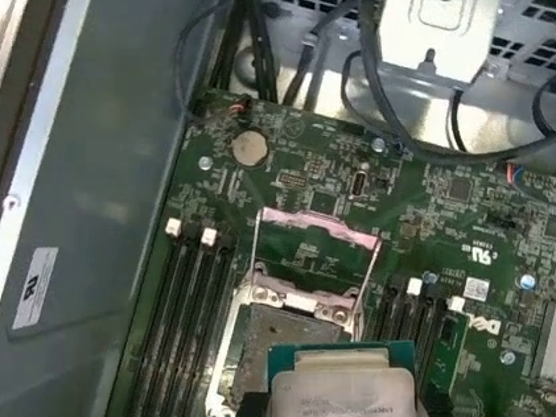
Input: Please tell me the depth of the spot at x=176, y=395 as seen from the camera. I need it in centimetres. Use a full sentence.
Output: Relative to the camera, the spot at x=176, y=395 sits at a depth of 29.9 centimeters.
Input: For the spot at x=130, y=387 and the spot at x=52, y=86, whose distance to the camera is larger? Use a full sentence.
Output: Of the spot at x=130, y=387 and the spot at x=52, y=86, the one sitting further away is the spot at x=130, y=387.
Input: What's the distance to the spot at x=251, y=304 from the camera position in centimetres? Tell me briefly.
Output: The depth at the spot at x=251, y=304 is 29.7 centimeters.
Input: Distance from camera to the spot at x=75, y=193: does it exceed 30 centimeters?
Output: No
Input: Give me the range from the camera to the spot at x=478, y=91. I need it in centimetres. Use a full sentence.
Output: The photo places the spot at x=478, y=91 at a depth of 31.0 centimeters.
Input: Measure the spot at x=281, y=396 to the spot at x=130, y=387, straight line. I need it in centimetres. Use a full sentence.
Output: The real-world distance between the spot at x=281, y=396 and the spot at x=130, y=387 is approximately 17.3 centimeters.
